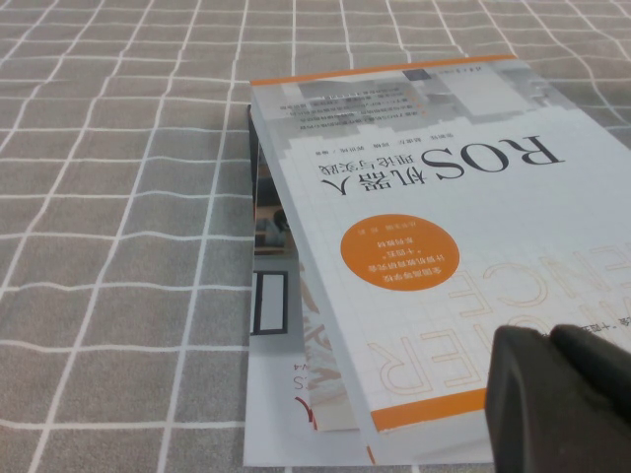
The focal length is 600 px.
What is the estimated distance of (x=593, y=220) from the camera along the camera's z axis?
10.11 inches

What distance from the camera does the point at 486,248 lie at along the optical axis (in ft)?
0.792

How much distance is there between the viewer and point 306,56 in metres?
0.521

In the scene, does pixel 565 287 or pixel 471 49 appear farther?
pixel 471 49

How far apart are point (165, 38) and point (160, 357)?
37.1cm

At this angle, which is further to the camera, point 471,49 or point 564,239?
point 471,49

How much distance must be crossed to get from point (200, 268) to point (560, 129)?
0.667 feet

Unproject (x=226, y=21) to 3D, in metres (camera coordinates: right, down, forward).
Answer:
(-0.089, -0.215, 0.585)

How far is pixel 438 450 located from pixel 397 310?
0.050 meters

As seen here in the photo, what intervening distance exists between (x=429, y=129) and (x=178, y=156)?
0.175m

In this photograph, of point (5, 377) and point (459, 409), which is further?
point (5, 377)

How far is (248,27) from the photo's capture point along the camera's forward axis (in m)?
0.571

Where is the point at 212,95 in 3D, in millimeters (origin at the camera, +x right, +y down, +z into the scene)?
(-82, -115, 470)

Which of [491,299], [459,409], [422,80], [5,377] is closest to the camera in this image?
[459,409]

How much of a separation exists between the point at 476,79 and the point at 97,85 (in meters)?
0.298

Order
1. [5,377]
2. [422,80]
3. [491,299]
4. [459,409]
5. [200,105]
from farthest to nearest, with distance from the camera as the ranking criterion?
[200,105], [422,80], [5,377], [491,299], [459,409]

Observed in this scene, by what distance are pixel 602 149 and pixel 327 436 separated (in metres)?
0.195

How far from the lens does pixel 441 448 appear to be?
0.604 ft

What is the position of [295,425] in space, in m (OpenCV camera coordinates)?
(-0.009, 0.074, 0.244)

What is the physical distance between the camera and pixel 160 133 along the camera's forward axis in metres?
0.425

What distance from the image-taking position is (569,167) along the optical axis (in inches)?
11.36

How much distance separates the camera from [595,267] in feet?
0.767

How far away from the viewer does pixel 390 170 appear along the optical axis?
0.285 m
